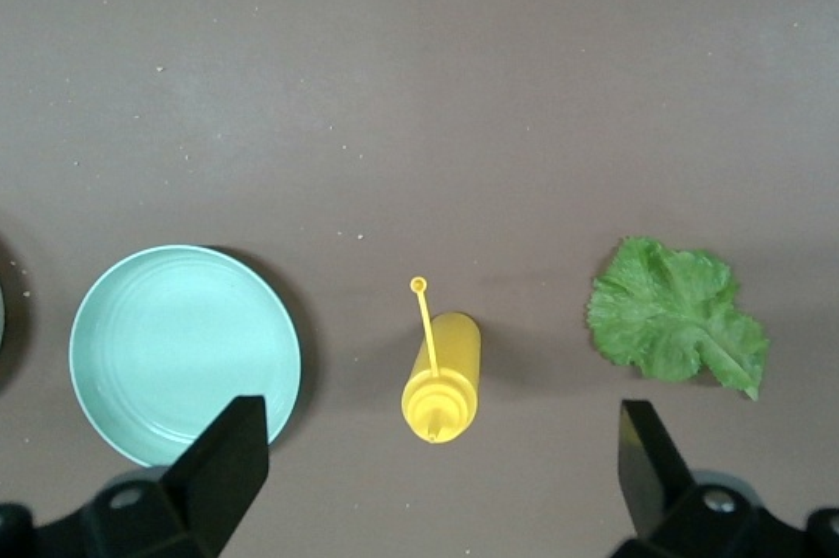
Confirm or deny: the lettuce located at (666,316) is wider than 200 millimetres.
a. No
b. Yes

a.

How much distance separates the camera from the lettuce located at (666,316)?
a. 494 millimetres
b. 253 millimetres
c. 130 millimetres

a.

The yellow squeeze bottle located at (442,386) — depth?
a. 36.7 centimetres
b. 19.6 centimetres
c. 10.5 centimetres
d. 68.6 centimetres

a.

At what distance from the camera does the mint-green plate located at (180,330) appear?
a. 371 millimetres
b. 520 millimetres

b.

